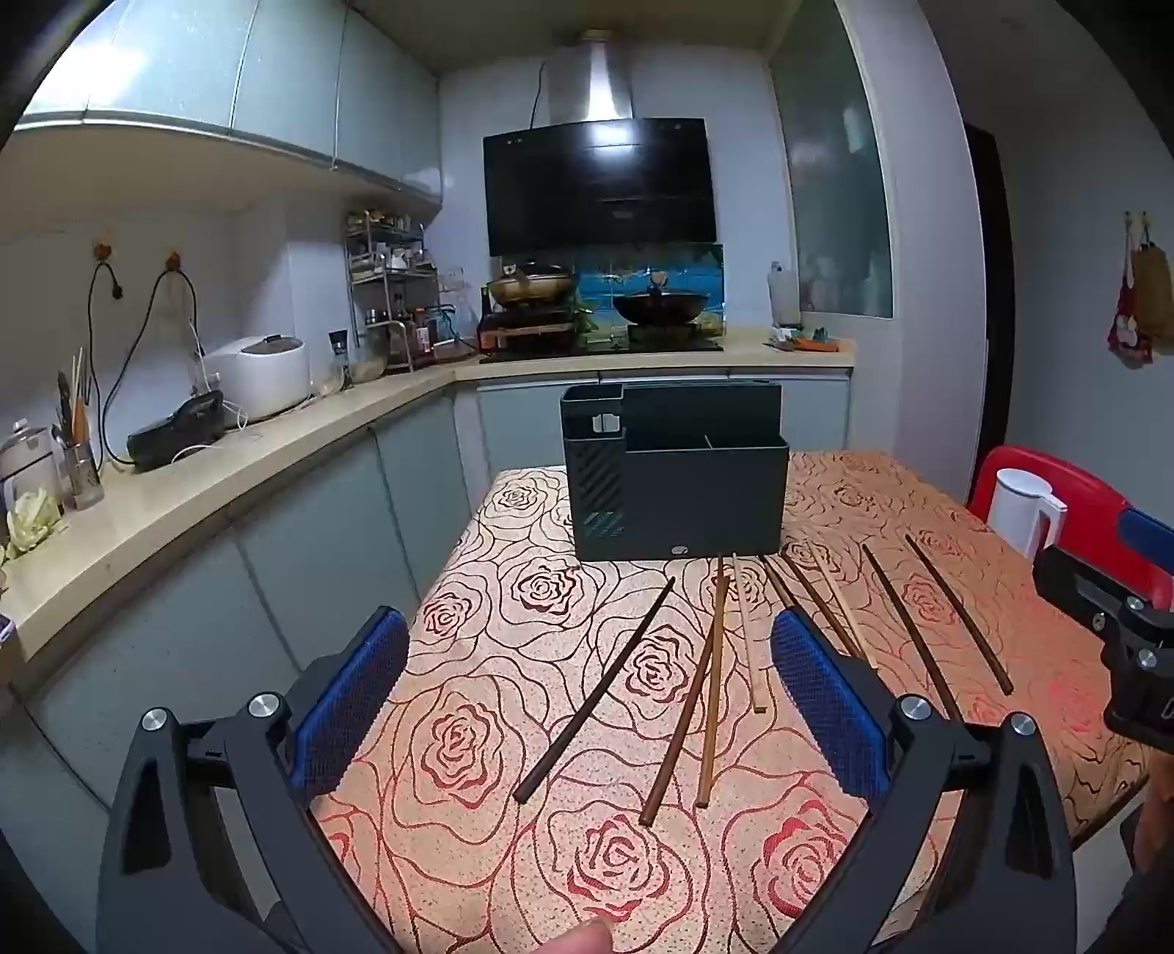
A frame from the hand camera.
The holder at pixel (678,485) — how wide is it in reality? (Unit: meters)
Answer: 0.206 m.
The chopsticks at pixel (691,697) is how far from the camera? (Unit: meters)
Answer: 0.273 m.
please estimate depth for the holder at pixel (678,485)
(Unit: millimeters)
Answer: 410 mm.
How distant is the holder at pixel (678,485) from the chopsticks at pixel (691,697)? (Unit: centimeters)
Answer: 19.8 cm.
